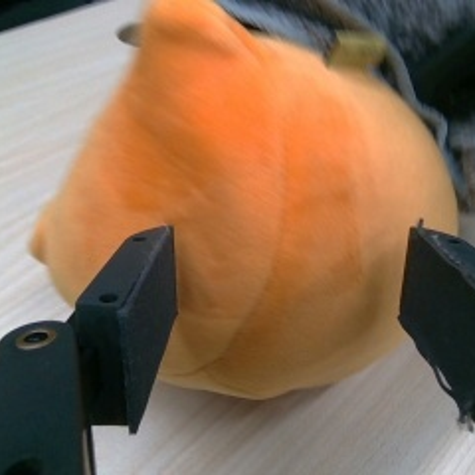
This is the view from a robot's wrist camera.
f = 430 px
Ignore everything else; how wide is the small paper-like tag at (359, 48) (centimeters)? 1.1 cm.
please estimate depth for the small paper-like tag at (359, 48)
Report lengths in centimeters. 13.1 cm.
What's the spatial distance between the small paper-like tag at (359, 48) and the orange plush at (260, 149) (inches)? 1.9 in.
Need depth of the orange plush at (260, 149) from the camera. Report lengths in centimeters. 11.4 cm.
